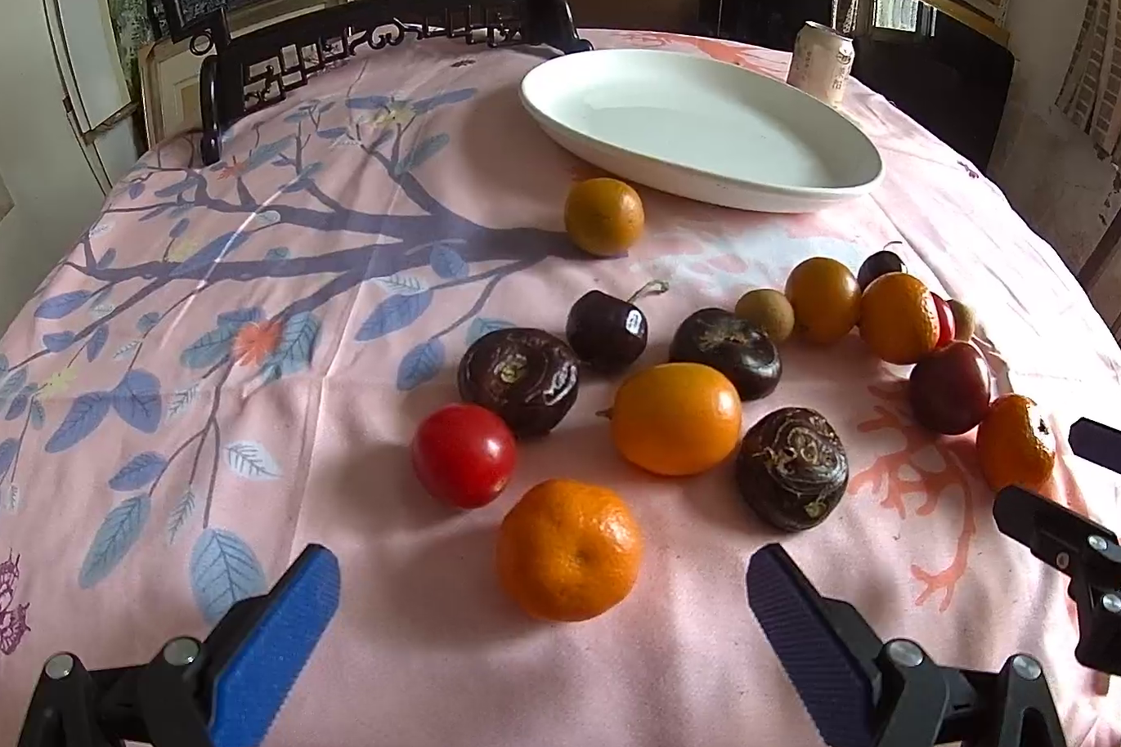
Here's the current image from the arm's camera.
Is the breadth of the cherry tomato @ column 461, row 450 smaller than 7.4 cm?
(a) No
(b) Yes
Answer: (b) Yes
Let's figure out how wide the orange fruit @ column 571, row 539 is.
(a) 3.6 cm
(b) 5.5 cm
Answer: (a) 3.6 cm
